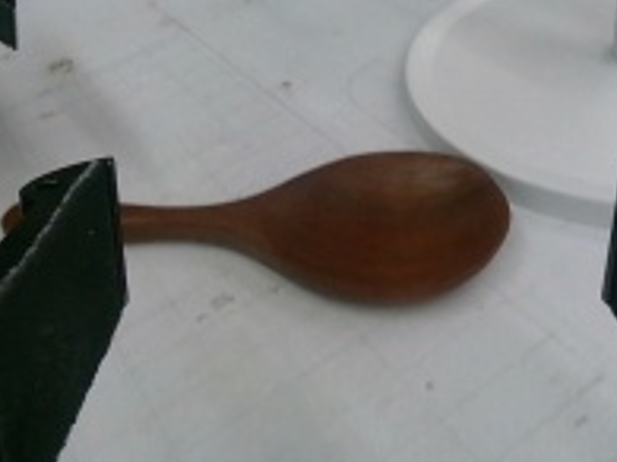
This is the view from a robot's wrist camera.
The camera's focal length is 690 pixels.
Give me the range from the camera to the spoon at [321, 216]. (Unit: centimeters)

26.6 cm

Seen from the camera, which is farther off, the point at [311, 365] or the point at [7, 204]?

The point at [7, 204]

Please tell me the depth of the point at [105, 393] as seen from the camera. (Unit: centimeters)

23.8 cm

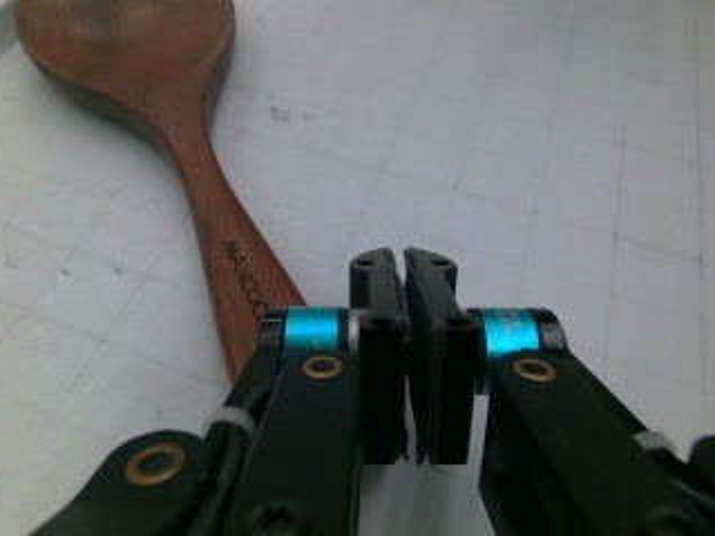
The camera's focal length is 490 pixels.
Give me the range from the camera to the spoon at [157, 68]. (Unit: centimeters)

15.6 cm

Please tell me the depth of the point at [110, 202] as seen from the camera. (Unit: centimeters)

14.3 cm

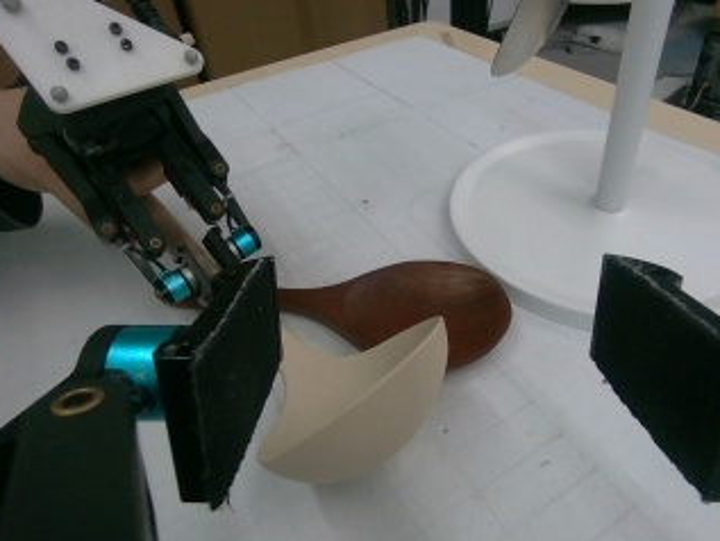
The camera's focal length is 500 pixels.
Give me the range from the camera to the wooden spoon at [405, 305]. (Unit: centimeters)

27.3 cm

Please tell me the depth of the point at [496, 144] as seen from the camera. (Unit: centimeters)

41.1 cm

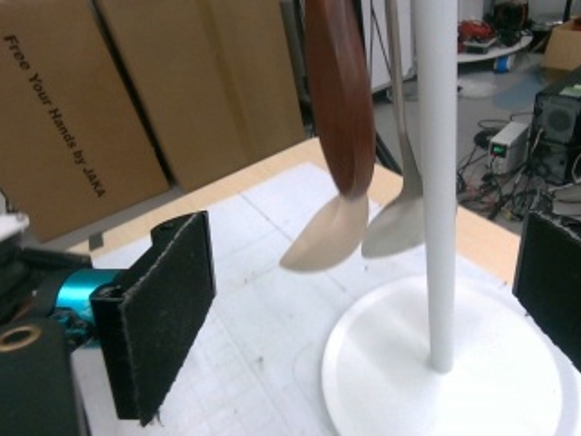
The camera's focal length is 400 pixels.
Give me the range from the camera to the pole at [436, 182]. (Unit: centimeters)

21.5 cm

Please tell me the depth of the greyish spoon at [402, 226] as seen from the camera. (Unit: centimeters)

29.9 cm

